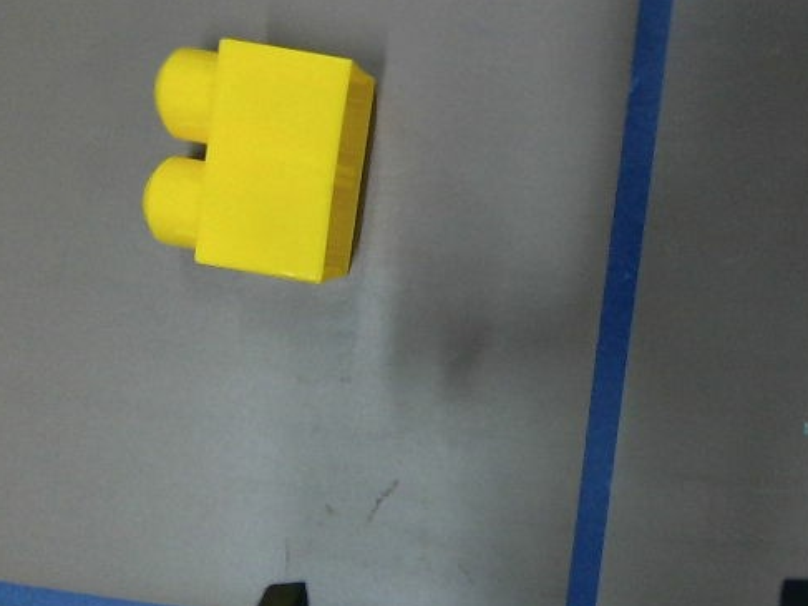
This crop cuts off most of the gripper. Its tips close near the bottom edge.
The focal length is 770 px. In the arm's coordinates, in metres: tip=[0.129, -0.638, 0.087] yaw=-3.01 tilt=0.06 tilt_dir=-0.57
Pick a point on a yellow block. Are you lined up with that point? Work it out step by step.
Yellow block: at (269, 203)
Going straight down, the gripper lands at: (542, 469)
Offset right in the picture ~ -0.075 m
Offset up in the picture ~ 0.086 m
Picture right, in the arm's axes = (cos(yaw), sin(yaw)) = (cos(-3.01), sin(-3.01)) = (-0.991, -0.131)
Picture up, in the arm's axes = (-sin(yaw), cos(yaw)) = (0.131, -0.991)
Move = offset right * picture right + offset up * picture up = -0.075 * (-0.991, -0.131) + 0.086 * (0.131, -0.991) = (0.086, -0.075) m
Goal = tip + move = (0.129, -0.638) + (0.086, -0.075) = (0.215, -0.713) m
Length of the move = sqrt(0.086**2 + (-0.075)**2) = 0.114 m
Lined up (within 0.02 m)? 0.114 >= 0.02, so no
